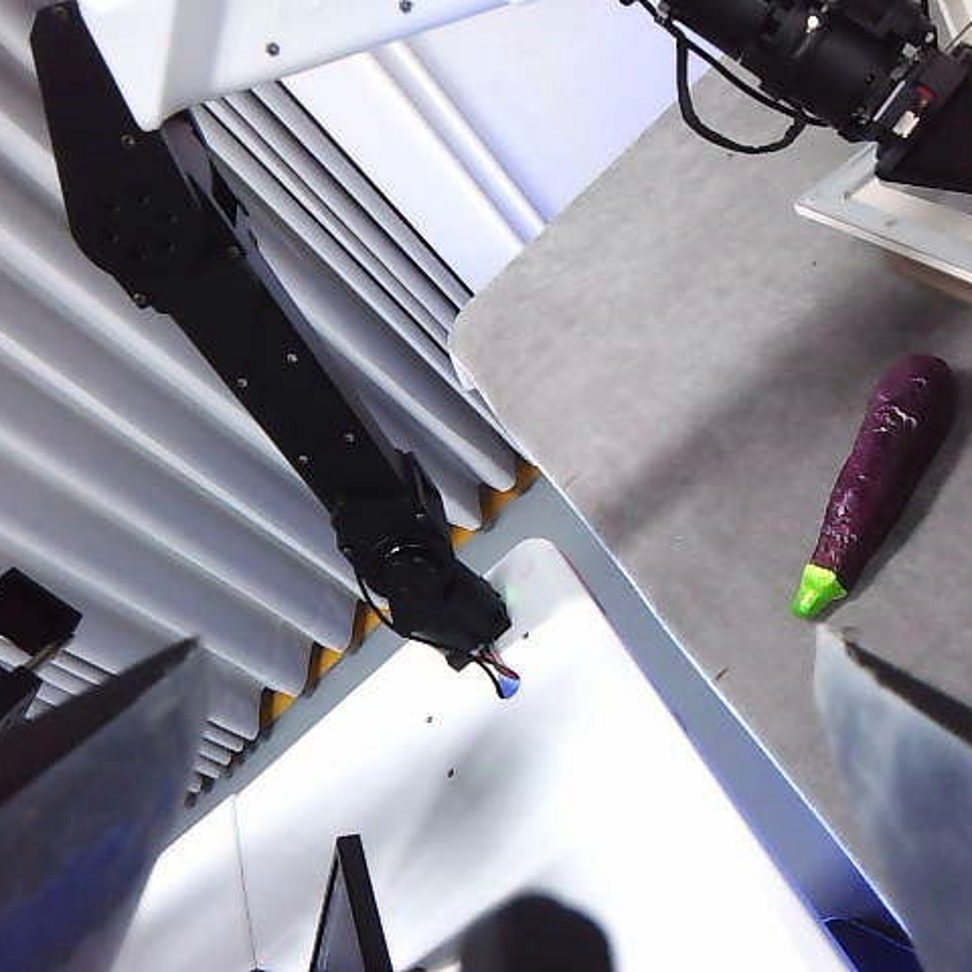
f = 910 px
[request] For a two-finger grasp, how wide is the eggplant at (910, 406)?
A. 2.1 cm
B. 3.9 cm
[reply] B.
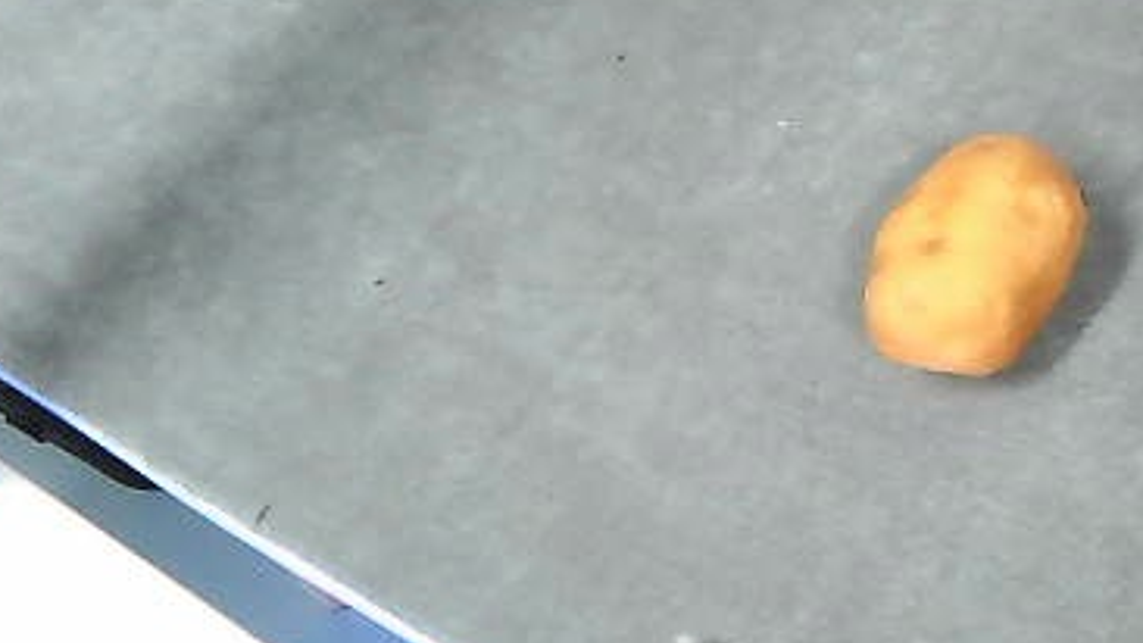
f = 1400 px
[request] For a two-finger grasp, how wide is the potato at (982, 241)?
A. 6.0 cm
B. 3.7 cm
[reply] A.
